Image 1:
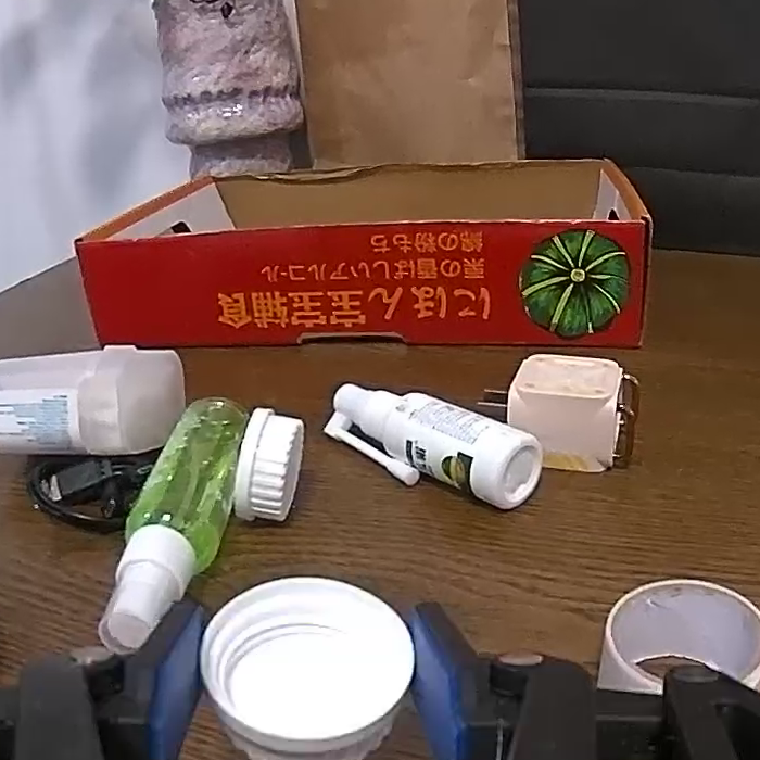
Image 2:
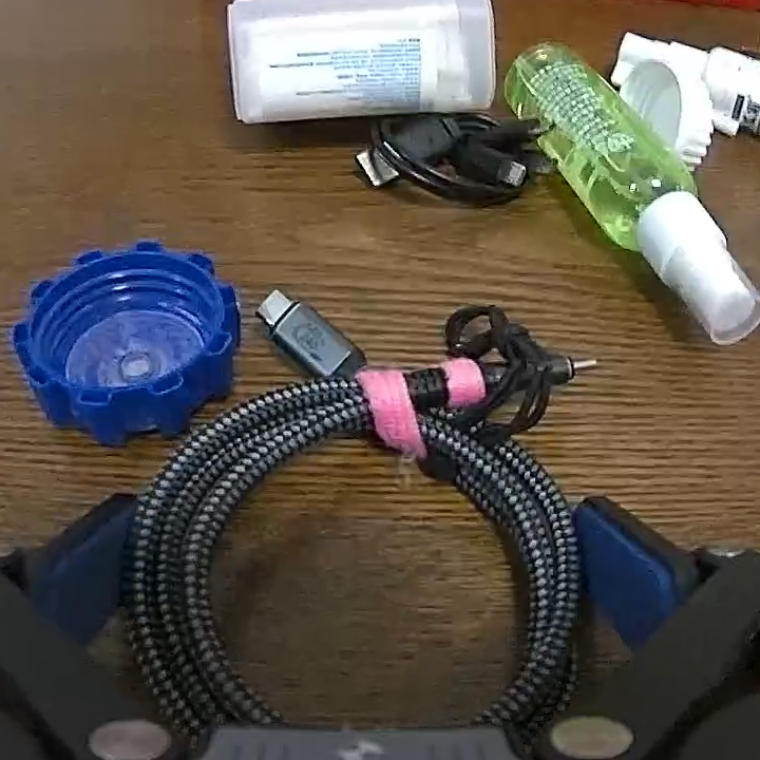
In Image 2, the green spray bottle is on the right.
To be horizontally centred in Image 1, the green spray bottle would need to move right.
